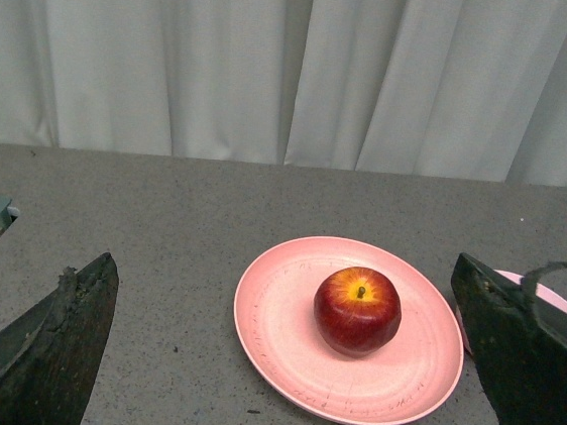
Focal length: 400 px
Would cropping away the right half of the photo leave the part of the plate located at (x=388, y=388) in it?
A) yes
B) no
B
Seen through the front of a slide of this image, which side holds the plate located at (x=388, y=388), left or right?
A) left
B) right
B
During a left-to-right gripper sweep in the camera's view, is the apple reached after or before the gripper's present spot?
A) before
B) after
B
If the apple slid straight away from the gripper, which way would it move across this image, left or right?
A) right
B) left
A
